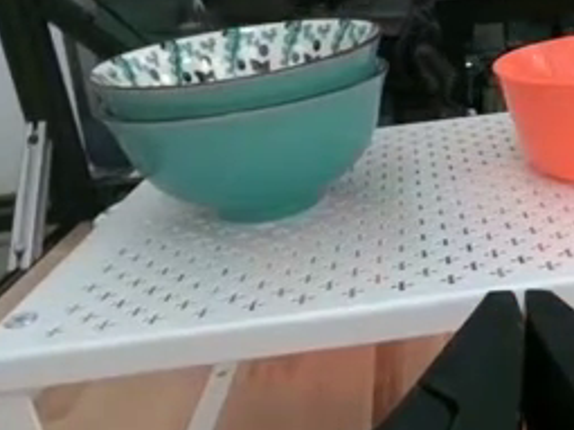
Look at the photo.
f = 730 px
How far away from the viewer does the rack near (467, 248) sit (centimeters)?
Answer: Around 26 centimeters
How far away from the viewer does pixel (183, 55) sit (centimeters)?
Answer: Around 37 centimeters
How far away from the viewer does pixel (64, 233) sit (centimeters)?
Answer: Around 84 centimeters
How far away from the viewer does pixel (228, 147) sit (centimeters)?
Answer: Around 28 centimeters
How far away from the viewer does pixel (284, 284) sit (centimeters)?
Answer: Around 26 centimeters
